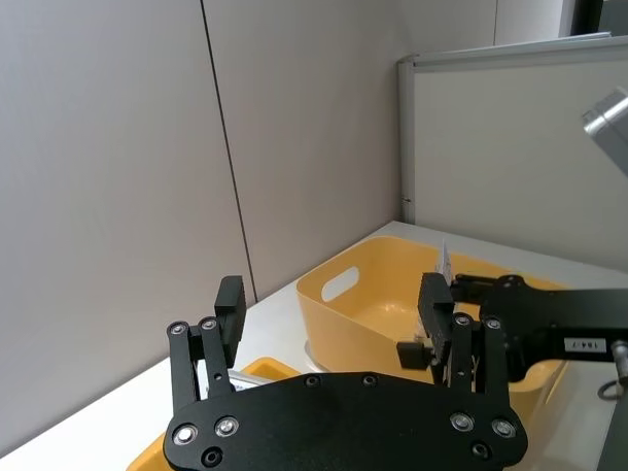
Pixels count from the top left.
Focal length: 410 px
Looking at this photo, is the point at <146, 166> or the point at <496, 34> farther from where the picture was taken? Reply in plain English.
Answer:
My answer is the point at <496, 34>.
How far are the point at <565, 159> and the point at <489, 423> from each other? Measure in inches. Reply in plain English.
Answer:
29.0 inches or so.
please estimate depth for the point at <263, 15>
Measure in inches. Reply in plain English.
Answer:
22.5 inches, roughly.
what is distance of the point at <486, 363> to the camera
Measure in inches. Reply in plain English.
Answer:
5.4 inches from the camera.
